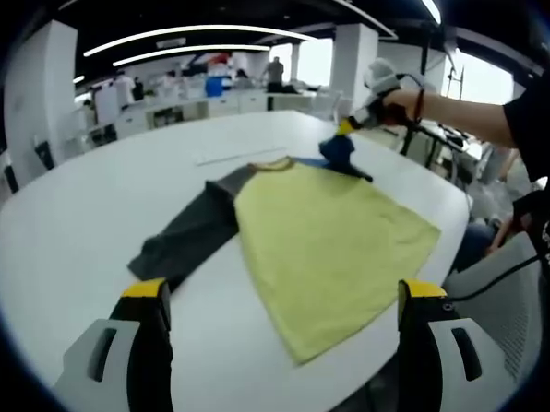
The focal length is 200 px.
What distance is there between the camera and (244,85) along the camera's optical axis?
386.6 centimetres

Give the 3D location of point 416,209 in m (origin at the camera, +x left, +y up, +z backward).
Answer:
(-0.337, -0.011, -0.379)

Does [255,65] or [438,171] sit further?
[255,65]

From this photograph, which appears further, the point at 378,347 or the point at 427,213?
the point at 427,213

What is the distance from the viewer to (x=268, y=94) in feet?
7.82

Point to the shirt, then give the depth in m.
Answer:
(335, 237), 0.307 m

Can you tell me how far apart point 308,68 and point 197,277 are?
20.948 feet

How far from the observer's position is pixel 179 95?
6.290ft

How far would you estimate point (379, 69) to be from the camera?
0.27 m

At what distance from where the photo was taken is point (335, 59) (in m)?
3.63

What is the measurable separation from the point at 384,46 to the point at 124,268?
6053 mm

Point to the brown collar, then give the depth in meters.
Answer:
(275,164), 0.508 meters

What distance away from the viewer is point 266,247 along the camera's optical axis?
288 mm

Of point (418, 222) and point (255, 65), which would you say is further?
point (255, 65)

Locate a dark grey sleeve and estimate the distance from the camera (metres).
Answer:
[187,237], 0.289 metres

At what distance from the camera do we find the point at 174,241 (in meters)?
0.28

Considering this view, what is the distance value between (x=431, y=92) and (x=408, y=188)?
295 mm

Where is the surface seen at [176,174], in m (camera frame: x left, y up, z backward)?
(0.260, 0.081, -0.467)

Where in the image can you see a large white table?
(63,232)

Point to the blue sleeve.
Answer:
[340,154]

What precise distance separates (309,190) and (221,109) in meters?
2.19

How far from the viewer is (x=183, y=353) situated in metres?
0.15
